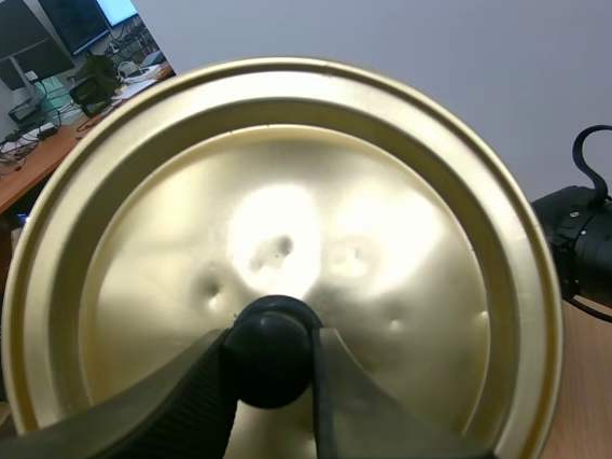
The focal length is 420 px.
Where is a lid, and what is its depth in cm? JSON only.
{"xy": [313, 181], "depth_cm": 15.4}
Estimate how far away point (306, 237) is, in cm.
15.3
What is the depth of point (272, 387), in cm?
11.2
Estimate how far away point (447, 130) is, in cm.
14.7
